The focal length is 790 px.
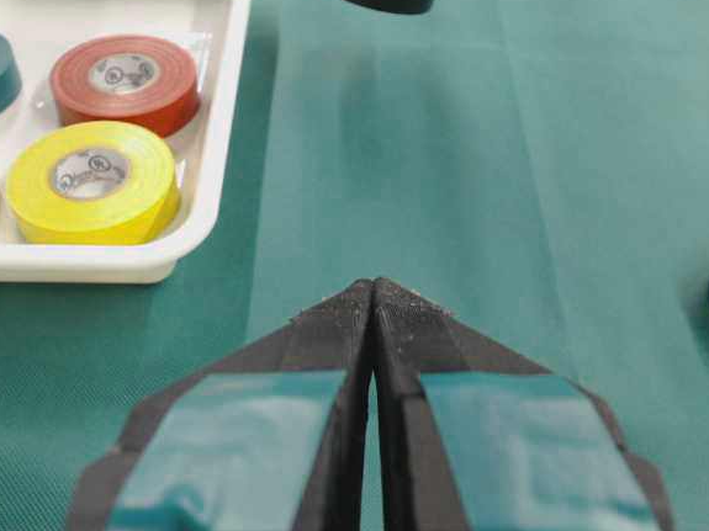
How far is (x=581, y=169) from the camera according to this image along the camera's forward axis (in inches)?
14.58

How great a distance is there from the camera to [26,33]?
0.42 meters

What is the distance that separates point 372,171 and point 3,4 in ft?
0.82

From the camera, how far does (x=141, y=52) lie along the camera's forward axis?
0.38 meters

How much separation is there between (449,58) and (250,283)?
0.19 meters

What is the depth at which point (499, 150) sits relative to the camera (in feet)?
1.23

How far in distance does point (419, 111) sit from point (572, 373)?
0.536 feet

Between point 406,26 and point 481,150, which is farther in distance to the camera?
point 406,26

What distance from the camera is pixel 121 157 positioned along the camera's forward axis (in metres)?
0.33

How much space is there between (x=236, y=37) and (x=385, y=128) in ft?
0.27

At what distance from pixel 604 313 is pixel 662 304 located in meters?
0.03

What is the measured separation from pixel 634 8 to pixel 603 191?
17.8 centimetres

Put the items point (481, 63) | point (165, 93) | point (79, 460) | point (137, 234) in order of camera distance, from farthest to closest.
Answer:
point (481, 63), point (165, 93), point (137, 234), point (79, 460)

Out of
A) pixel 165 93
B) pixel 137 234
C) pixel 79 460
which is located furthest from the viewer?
pixel 165 93

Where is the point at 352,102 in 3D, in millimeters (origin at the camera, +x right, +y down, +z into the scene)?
(-1, -82, 396)

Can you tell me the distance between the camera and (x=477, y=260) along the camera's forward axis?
32.6 cm

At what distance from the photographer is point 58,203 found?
0.31m

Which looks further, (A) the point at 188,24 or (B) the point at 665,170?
(A) the point at 188,24

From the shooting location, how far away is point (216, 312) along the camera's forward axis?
30.3 cm

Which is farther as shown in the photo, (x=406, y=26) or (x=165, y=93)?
(x=406, y=26)

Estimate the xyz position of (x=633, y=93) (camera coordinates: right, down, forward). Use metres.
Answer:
(0.147, -0.091, 0.414)

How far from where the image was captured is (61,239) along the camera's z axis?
0.991ft

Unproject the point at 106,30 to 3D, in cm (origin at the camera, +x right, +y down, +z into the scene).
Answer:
(-13.6, -12.9, 43.0)
